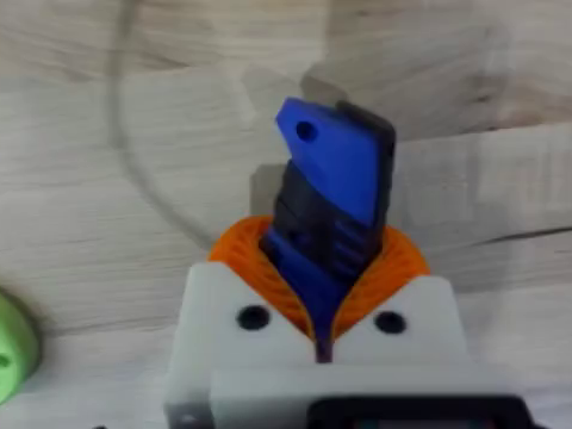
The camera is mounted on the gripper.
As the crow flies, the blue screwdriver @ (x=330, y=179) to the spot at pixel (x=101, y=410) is 232 mm.
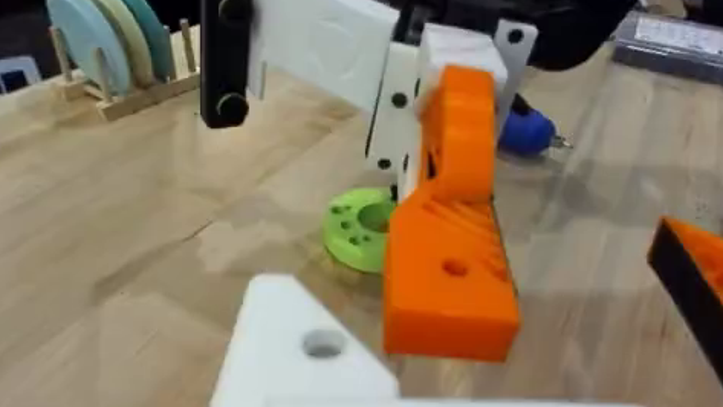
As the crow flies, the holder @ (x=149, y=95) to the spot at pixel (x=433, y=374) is 426 mm.
